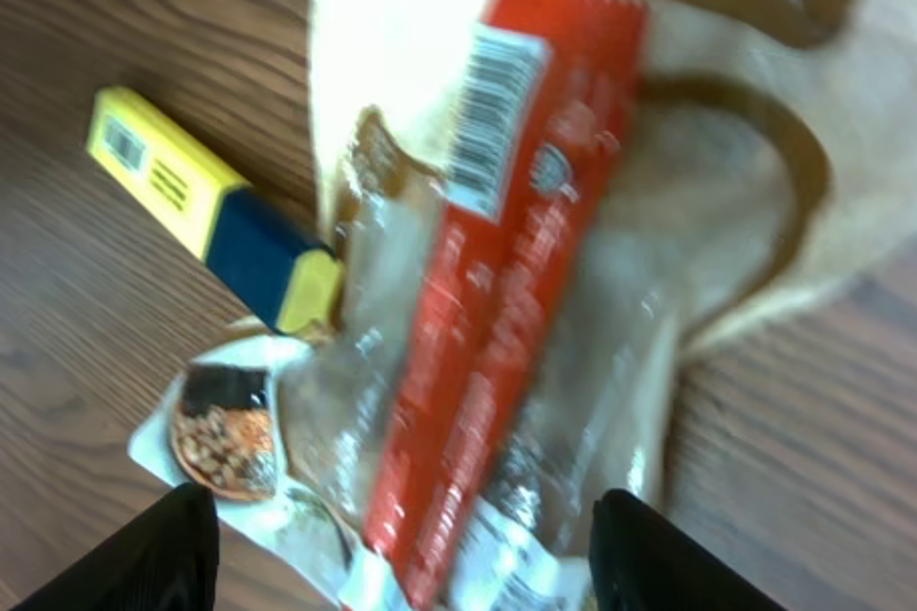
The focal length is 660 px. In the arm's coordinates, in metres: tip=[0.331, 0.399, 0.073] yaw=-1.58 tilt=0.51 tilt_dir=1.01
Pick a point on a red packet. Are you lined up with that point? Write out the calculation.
Red packet: pixel (558, 43)
Where the gripper would land: (485, 437)
Error right in the picture ~ 0.009 m
Error up in the picture ~ 0.071 m
Picture right, in the arm's axes = (cos(yaw), sin(yaw)) = (cos(-1.58), sin(-1.58)) = (-0.009, -1.000)
Picture up, in the arm's axes = (-sin(yaw), cos(yaw)) = (1.000, -0.009)
Move = error right * picture right + error up * picture up = 0.009 * (-0.009, -1.000) + 0.071 * (1.000, -0.009) = (0.071, -0.010) m
Goal = tip + move = (0.331, 0.399) + (0.071, -0.010) = (0.402, 0.389) m
Distance to move = sqrt(0.071**2 + (-0.010)**2) = 0.072 m
Lined up (within 0.02 m)? 0.072 >= 0.02, so no
